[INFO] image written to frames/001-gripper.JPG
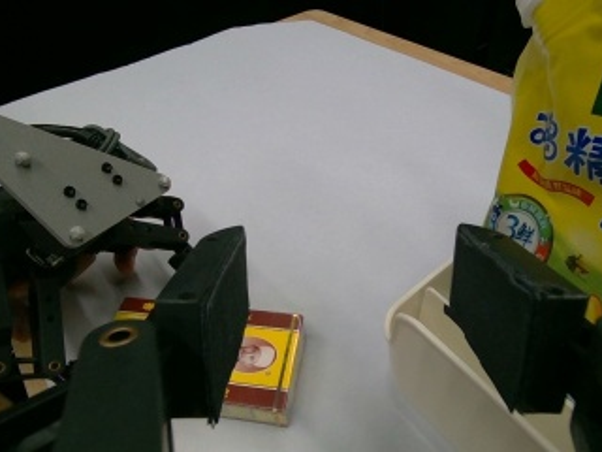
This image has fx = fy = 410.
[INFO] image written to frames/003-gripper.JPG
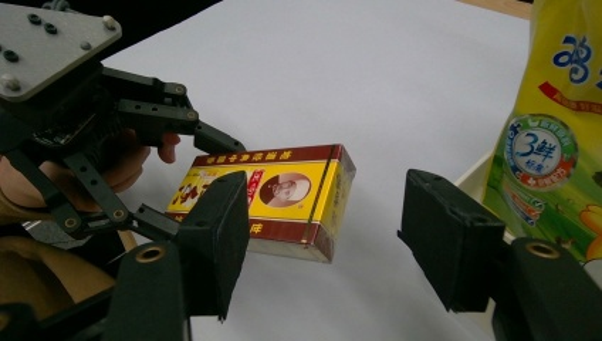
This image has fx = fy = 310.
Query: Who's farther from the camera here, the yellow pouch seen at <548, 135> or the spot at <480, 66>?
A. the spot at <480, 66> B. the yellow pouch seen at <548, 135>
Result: A
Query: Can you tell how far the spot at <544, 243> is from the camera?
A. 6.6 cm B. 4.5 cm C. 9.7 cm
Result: A
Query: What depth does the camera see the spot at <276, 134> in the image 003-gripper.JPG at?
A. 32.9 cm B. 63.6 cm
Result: A
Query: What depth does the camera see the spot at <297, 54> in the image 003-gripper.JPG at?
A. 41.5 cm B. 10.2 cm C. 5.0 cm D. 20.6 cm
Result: A
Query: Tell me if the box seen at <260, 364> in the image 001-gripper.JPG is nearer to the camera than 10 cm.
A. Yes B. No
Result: B
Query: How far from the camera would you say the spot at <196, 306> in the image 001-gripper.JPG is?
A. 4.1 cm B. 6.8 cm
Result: B
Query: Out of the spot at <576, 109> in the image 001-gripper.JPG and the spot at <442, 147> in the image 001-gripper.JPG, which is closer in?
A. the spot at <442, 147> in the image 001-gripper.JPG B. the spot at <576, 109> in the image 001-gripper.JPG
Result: B
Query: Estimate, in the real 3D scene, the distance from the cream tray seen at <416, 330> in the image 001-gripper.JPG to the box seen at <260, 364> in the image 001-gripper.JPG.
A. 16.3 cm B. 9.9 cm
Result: B
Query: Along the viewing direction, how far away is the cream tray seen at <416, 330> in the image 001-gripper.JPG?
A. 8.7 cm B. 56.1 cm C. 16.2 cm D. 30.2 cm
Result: C
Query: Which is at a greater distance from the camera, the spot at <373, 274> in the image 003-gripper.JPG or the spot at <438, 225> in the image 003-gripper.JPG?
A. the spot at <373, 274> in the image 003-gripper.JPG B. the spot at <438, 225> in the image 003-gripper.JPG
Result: A
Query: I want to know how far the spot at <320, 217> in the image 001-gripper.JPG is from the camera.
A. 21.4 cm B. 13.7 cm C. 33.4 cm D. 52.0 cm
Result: C
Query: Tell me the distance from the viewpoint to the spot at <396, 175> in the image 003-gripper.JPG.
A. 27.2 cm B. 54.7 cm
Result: A
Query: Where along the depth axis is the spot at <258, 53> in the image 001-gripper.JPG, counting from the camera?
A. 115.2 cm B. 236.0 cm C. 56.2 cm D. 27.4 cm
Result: C
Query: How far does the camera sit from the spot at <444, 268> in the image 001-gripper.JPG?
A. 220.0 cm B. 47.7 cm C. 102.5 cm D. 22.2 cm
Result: D
